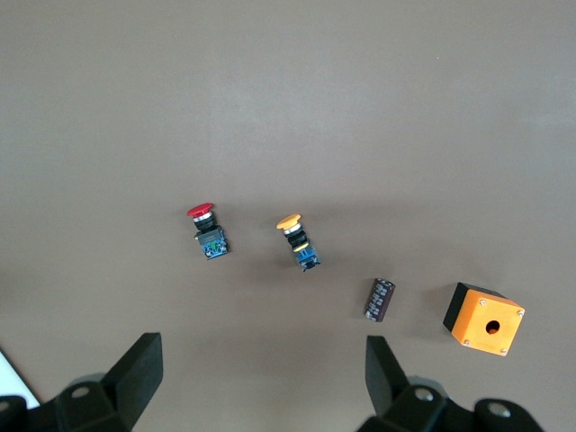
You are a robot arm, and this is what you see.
what's the x/y/z offset of the red-capped button from the fingertips in cm? camera axes: x forward, y right, z down
(33.4, -11.4, -7.1)

